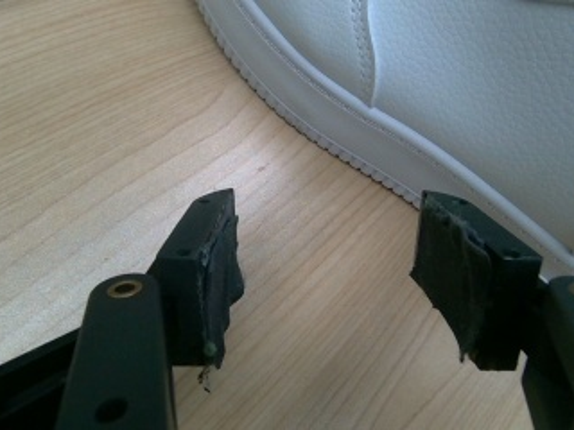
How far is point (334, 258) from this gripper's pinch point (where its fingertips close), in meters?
0.032

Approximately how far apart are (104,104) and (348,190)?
0.315ft

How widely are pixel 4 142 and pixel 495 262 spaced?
0.476ft

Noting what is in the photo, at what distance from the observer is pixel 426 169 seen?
13.7 centimetres

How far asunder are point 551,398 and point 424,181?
0.088 meters

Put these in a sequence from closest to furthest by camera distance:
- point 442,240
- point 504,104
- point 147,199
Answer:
1. point 442,240
2. point 504,104
3. point 147,199

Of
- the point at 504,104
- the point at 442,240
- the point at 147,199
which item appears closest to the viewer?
the point at 442,240

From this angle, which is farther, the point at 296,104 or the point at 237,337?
the point at 296,104

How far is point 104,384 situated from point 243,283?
0.251ft

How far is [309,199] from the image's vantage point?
0.148 meters

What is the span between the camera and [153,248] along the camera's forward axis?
0.127m

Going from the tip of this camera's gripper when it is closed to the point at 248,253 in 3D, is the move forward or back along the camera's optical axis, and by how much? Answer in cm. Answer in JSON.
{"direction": "forward", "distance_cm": 2.2}

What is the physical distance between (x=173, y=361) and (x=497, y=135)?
0.108 meters

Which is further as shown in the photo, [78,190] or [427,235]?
[78,190]

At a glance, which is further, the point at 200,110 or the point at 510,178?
the point at 200,110

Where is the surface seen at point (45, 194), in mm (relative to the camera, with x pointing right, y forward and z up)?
(-77, 123, 7)

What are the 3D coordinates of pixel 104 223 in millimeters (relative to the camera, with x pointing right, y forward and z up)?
(-59, 125, -3)

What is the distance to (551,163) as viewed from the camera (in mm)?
111

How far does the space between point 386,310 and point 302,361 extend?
0.036 m

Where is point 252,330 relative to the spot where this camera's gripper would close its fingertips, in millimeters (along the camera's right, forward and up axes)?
(-22, 14, -31)

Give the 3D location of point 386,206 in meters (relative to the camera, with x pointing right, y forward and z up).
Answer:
(0.040, 0.156, 0.003)

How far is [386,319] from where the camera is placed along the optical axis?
13.9 cm

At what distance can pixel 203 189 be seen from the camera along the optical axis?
0.452ft

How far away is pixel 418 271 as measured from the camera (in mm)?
101

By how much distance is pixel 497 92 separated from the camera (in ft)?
0.363

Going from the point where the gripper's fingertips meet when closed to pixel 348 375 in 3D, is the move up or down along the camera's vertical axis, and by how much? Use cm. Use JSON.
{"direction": "down", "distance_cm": 4.7}

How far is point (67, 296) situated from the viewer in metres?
0.116
